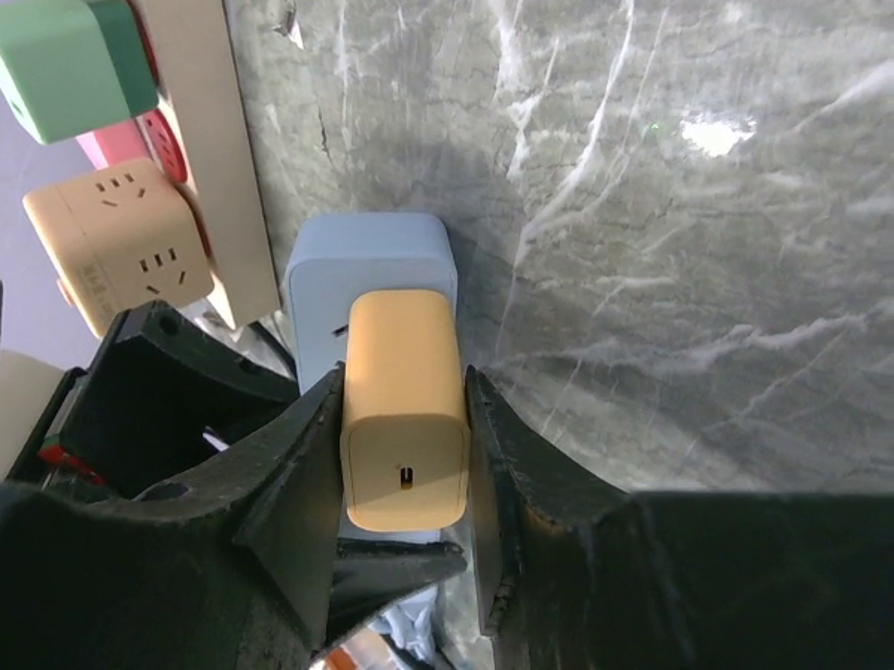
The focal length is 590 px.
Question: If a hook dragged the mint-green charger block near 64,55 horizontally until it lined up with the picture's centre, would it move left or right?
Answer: Right.

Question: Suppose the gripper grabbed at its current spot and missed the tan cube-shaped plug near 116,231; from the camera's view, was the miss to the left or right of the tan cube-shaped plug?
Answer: Right.

